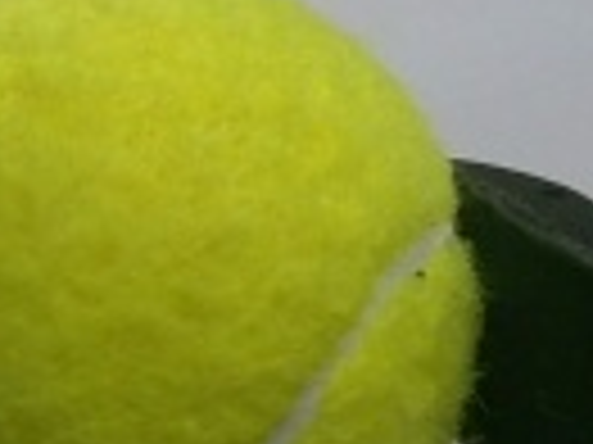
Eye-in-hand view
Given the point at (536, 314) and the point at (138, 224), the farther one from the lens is the point at (536, 314).
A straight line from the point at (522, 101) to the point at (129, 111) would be 27.3 cm long.
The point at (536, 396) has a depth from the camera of 9.8 cm.
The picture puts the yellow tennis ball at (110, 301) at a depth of 7.5 cm.
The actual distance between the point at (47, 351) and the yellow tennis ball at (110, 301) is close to 0.6 cm.
